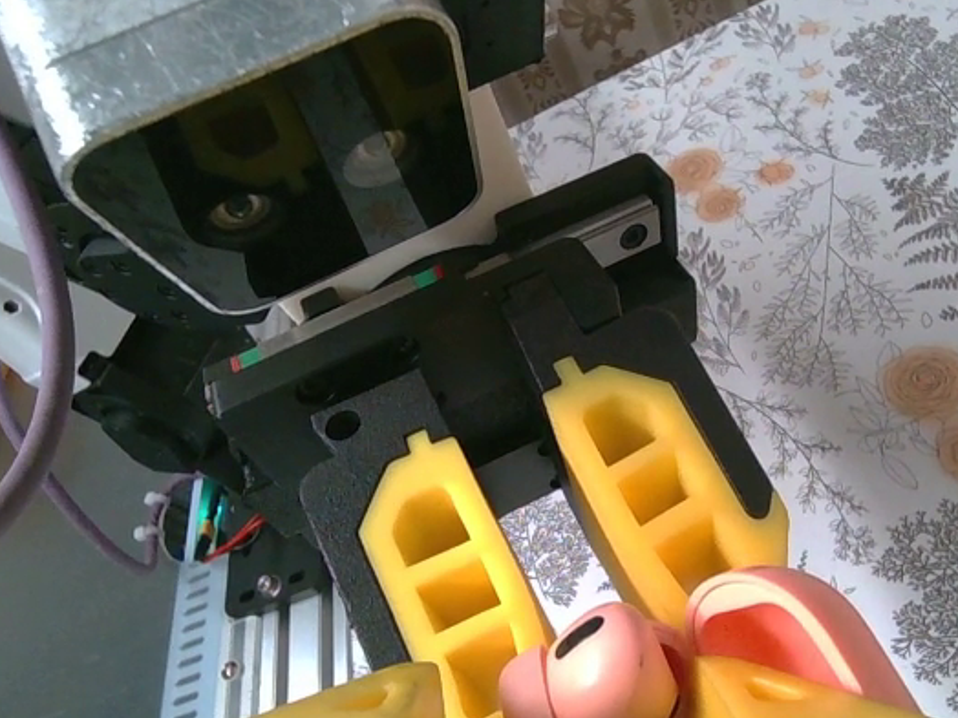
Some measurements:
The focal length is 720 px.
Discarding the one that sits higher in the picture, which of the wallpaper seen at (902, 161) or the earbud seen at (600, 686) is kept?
The earbud.
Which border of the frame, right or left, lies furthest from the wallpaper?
Left.
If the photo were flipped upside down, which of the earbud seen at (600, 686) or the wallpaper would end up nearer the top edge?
The earbud.
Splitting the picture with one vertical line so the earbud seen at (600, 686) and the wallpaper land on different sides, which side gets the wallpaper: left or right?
Right.
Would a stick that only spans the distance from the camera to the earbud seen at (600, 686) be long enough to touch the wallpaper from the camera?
No.
